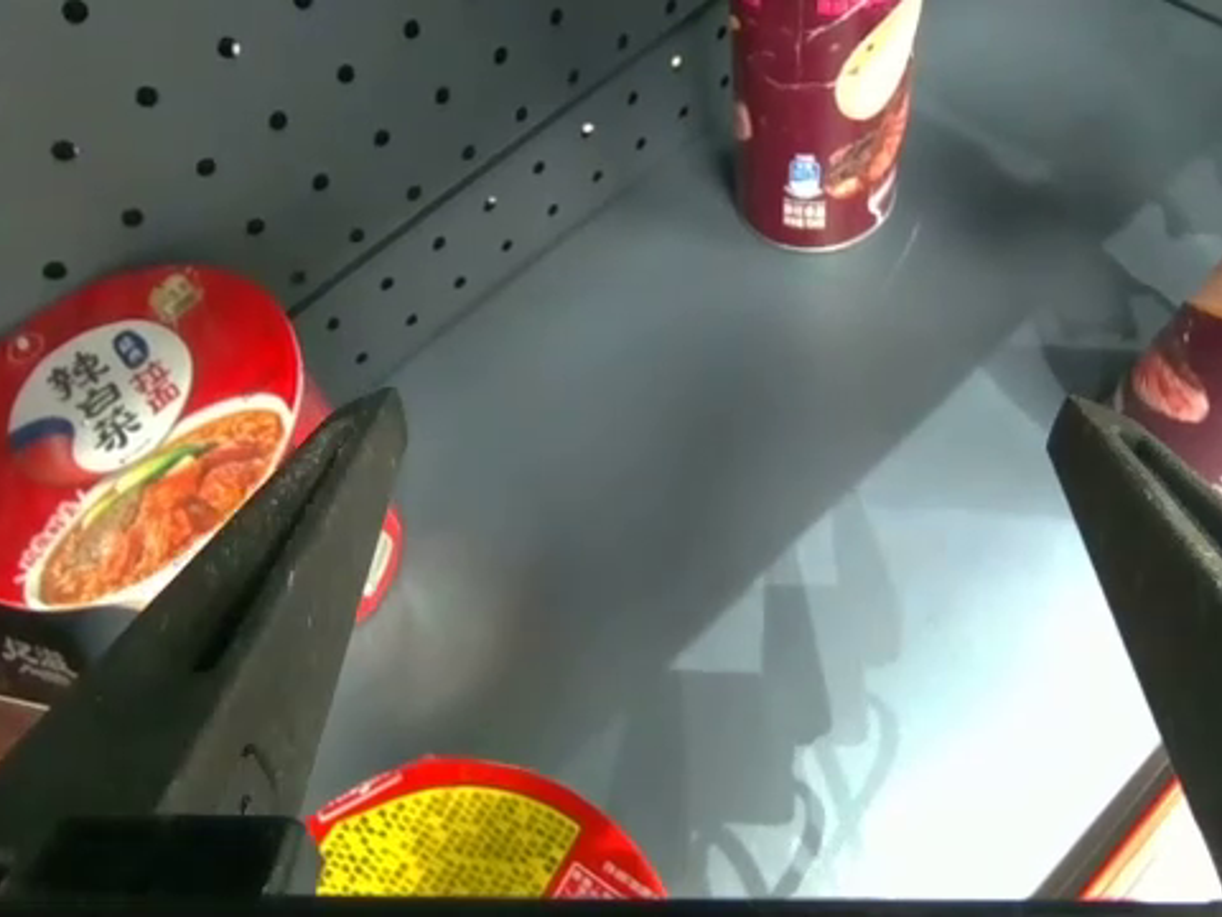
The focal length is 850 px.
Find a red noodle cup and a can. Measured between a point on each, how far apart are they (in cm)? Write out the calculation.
Red noodle cup: pixel (454, 829), depth ~ 16.2 cm
Can: pixel (823, 49), depth ~ 25.5 cm
Difference across the image ~ 21.3 cm
Depth difference = 25.5 - 16.2 = 9.3 cm
Straight-line distance = sqrt(difference across the image**2 + depth difference**2) = sqrt(21.3**2 + 9.3**2) = 23.2 cm
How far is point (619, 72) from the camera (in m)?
0.321
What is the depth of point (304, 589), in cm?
9.4
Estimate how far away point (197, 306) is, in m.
0.230
